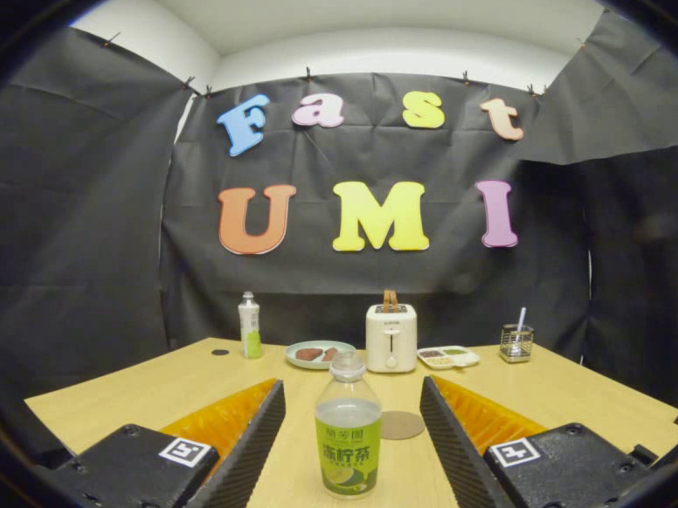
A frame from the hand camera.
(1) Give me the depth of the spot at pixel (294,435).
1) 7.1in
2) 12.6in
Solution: 2) 12.6in
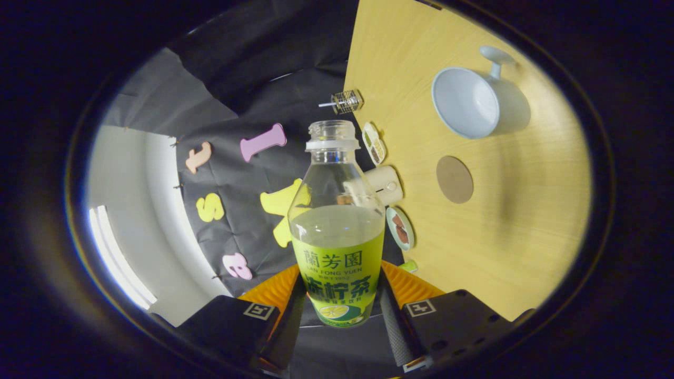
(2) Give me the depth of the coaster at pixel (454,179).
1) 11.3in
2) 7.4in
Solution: 1) 11.3in
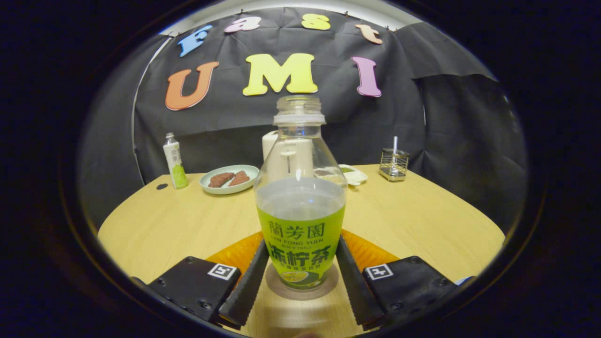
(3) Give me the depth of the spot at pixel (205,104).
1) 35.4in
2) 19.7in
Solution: 2) 19.7in
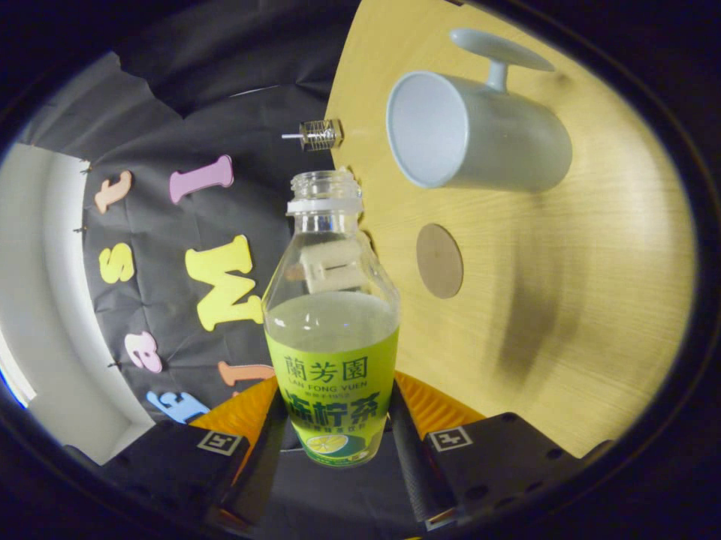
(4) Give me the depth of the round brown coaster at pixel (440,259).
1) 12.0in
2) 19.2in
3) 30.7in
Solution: 1) 12.0in
